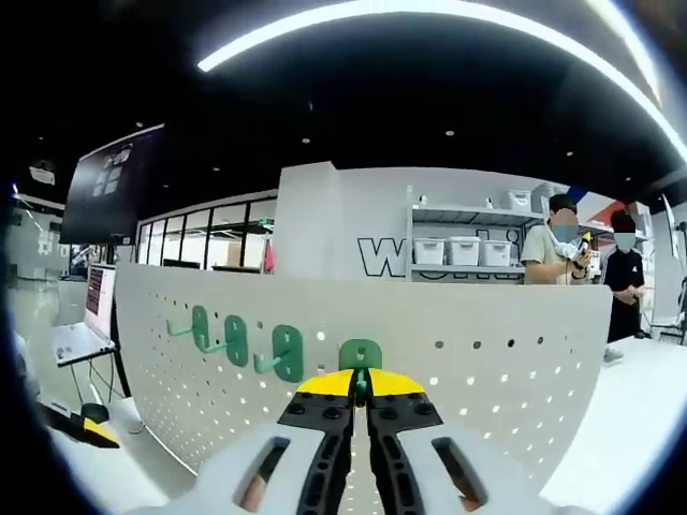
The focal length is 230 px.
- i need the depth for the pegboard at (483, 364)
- 12.2 cm
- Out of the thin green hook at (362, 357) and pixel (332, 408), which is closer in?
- pixel (332, 408)
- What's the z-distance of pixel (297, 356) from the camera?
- 15.0 cm
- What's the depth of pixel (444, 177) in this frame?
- 255.5 cm
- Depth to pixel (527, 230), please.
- 219.8 cm
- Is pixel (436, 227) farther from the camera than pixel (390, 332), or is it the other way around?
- pixel (436, 227)
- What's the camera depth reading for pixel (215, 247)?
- 369.7 cm
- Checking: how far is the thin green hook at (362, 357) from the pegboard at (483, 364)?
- 8.2 cm
